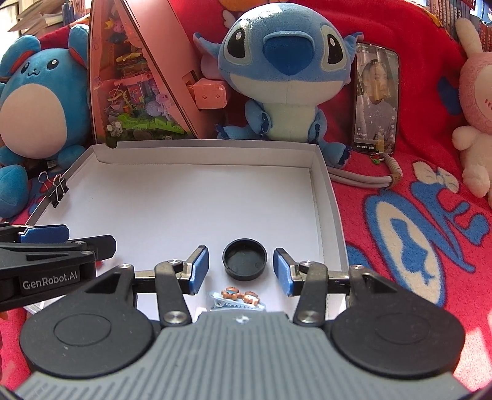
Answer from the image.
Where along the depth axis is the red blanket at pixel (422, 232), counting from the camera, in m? ~0.183 metres.
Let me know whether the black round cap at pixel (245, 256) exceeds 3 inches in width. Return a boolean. False
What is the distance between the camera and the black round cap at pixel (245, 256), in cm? ~17.5 centimetres.
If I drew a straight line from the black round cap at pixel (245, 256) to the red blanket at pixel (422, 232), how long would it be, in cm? ~18.7 centimetres.
